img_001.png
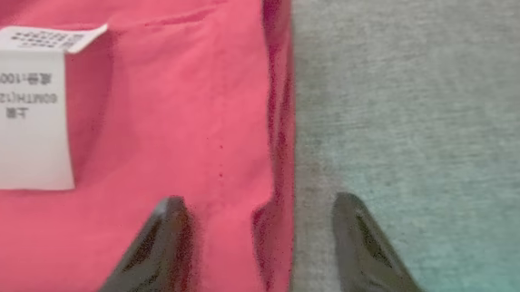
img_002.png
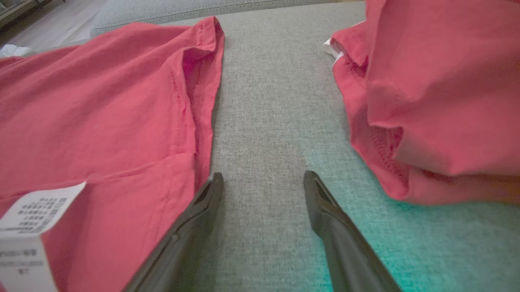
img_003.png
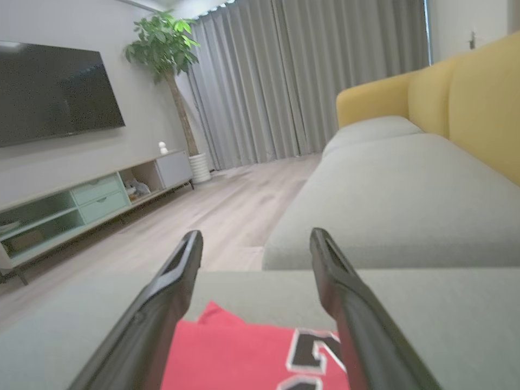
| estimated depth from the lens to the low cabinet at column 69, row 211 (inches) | 74 |
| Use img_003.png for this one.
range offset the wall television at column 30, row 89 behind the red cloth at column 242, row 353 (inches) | 68 |
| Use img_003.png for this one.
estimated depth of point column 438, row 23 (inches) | 95 |
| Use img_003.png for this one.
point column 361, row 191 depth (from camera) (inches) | 27 |
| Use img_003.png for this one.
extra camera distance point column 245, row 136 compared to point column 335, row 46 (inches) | 28 |
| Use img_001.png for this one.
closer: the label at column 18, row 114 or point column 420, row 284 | point column 420, row 284 |
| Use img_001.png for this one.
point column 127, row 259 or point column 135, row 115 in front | point column 127, row 259 |
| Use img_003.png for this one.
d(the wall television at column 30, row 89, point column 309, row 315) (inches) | 102 |
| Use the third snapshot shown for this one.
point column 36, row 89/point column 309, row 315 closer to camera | point column 309, row 315 |
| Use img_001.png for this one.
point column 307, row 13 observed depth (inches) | 6 |
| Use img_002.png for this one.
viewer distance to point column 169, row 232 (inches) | 3 |
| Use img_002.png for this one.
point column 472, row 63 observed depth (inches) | 3 |
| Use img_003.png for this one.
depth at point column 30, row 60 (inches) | 77 |
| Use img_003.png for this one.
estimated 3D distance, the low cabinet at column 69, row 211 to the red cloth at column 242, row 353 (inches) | 85 |
